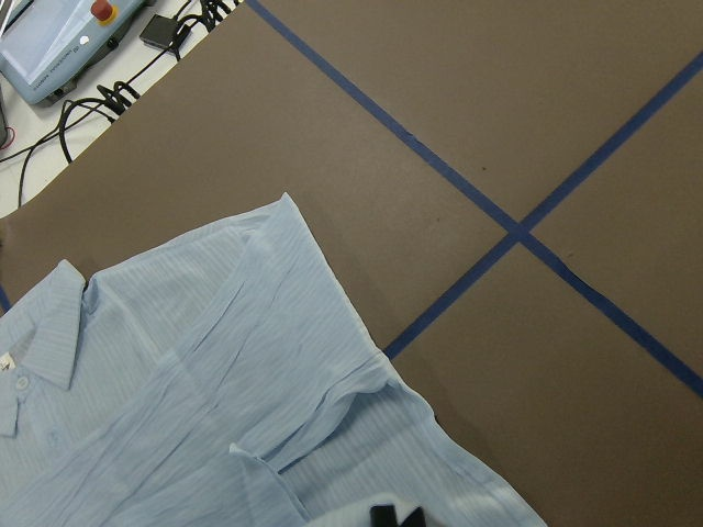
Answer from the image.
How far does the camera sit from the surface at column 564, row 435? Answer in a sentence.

The depth of the surface at column 564, row 435 is 326 millimetres.

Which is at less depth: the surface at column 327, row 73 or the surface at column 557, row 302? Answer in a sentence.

Depth-wise, of the surface at column 327, row 73 and the surface at column 557, row 302, the nearer is the surface at column 557, row 302.

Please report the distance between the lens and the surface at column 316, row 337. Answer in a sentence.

The range from the camera to the surface at column 316, row 337 is 393 millimetres.

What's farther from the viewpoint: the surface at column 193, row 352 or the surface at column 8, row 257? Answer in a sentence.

In this photo, of the surface at column 193, row 352 and the surface at column 8, row 257, the more distant one is the surface at column 8, row 257.

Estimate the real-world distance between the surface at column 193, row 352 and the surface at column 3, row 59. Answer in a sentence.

The direct distance between the surface at column 193, row 352 and the surface at column 3, row 59 works out to 675 millimetres.

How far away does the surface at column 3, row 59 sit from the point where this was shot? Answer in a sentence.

The camera depth at the surface at column 3, row 59 is 790 millimetres.

